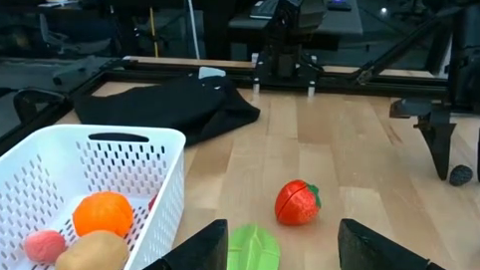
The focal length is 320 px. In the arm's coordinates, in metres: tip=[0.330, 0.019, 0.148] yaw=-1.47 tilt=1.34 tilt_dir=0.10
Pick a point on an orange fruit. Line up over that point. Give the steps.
Orange fruit: at (103, 213)
Where the gripper would land: below the image
Offset right in the image ≈ -0.141 m
Offset up in the image ≈ 0.142 m
Image right, in the arm's axes = (cos(yaw), sin(yaw)) = (cos(-1.47), sin(-1.47)) = (0.101, -0.995)
Image up, in the arm's axes = (-sin(yaw), cos(yaw)) = (0.995, 0.101)
Move = offset right × image right + offset up × image up = -0.141 × (0.101, -0.995) + 0.142 × (0.995, 0.101) = (0.127, 0.155) m
Target = tip + move = (0.330, 0.019) + (0.127, 0.155) = (0.457, 0.174) m
Distance to move = √(0.127² + 0.155²) = 0.200 m
Already lined up (within 0.02 m)? 0.200 ≥ 0.02, so no
